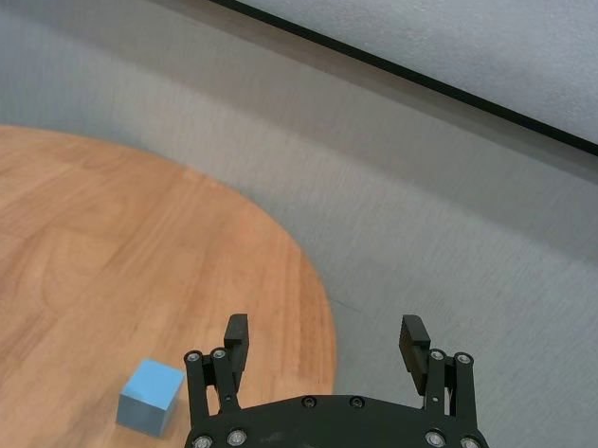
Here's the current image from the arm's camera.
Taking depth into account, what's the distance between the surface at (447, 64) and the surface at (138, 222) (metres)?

0.405 metres

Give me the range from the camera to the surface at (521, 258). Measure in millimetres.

That's 513 millimetres.

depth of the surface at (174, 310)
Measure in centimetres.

Looks like 33.6 centimetres.

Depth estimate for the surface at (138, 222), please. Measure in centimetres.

The depth is 43.2 centimetres.

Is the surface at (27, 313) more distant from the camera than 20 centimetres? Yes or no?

Yes

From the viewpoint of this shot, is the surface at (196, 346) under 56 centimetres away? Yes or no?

Yes

